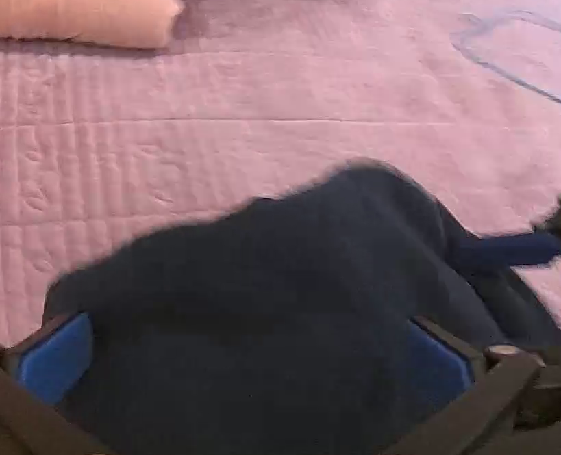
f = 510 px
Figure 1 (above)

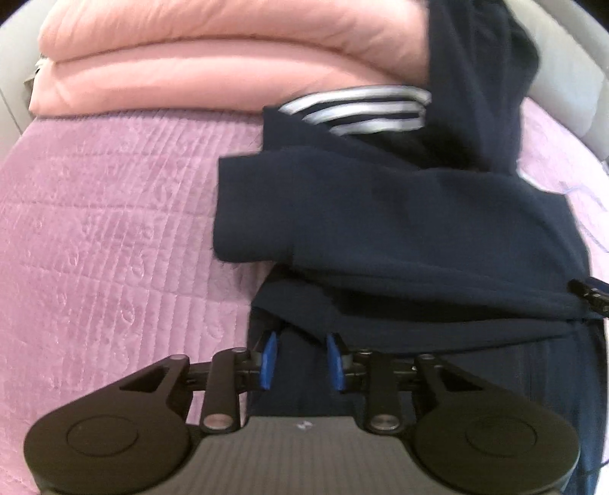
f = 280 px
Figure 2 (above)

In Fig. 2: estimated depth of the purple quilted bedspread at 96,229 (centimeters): 19
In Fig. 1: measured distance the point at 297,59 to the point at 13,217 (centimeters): 25
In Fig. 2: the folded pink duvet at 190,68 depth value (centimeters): 22
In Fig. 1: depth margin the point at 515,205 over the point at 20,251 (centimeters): 16
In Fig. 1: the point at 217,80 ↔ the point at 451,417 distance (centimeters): 30
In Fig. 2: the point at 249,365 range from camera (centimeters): 10
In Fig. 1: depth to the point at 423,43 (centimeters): 47
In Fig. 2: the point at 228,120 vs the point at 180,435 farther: point at 228,120
